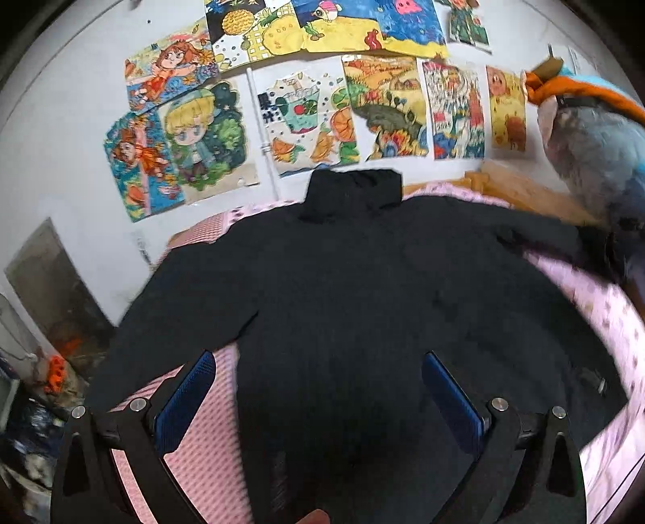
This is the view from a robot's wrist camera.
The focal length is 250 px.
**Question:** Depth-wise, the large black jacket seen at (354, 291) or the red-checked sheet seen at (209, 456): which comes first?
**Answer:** The red-checked sheet

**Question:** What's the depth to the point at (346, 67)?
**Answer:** 52.8 centimetres

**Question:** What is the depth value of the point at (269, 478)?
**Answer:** 18.4 centimetres

